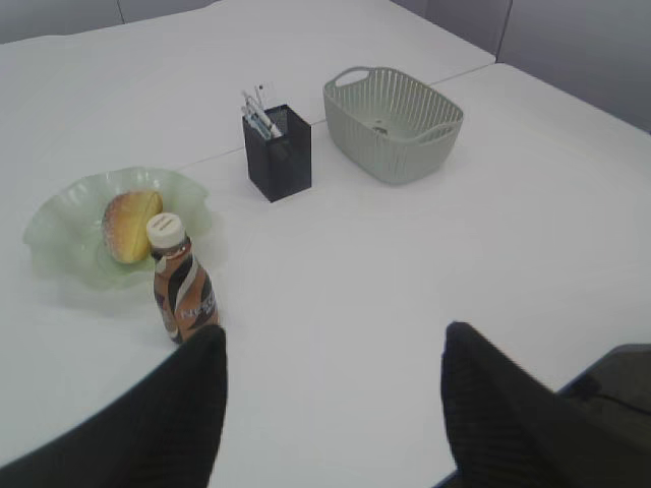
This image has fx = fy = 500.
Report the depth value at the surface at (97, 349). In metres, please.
0.550
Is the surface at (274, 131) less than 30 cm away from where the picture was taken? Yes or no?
No
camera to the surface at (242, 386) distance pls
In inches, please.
20.4
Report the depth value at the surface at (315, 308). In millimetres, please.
592
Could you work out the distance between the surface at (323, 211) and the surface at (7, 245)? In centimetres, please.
42.1
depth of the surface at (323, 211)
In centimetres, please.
71.7
